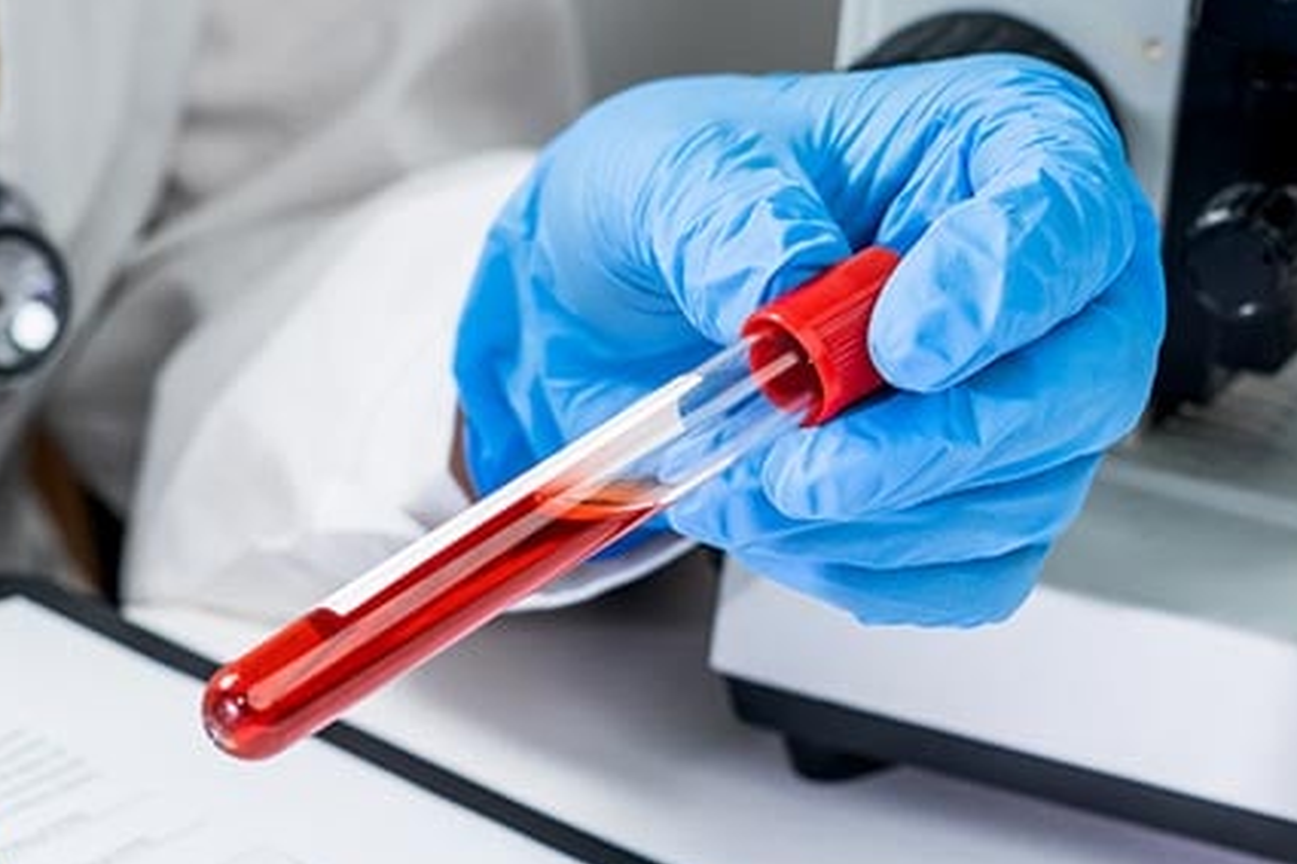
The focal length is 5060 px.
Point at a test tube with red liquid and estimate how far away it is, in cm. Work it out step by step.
Location: (556, 517)
Edge pixels: (215, 737), (892, 273)
Size in the image = √((892 − 215)² + (737 − 273)²) = 821 px
Actual size ≈ 10.5 cm
Depth = focal length × actual size ÷ size in the image = 5060 × 10.5 ÷ 821 = 64.7 cm
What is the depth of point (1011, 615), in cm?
73.6
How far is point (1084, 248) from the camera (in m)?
0.686
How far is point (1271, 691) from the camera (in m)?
0.730
